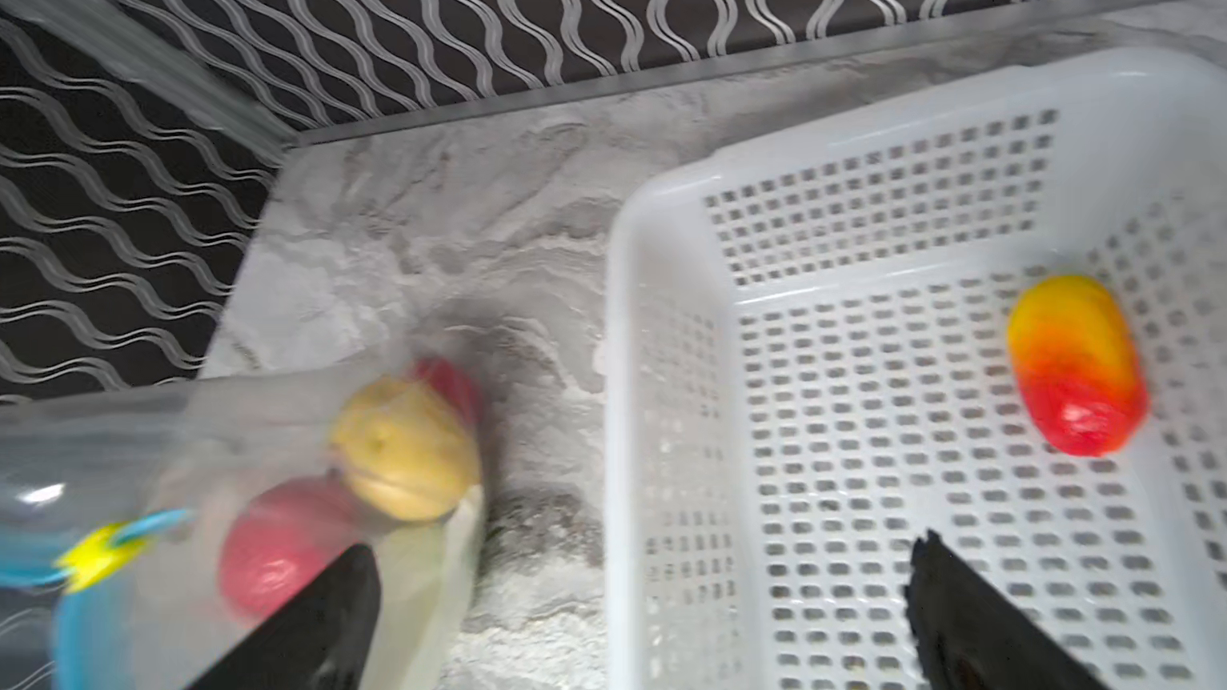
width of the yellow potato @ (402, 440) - 3.2 in
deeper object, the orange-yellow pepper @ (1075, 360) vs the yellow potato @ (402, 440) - The yellow potato
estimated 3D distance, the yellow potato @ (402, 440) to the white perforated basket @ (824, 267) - 10.1 in
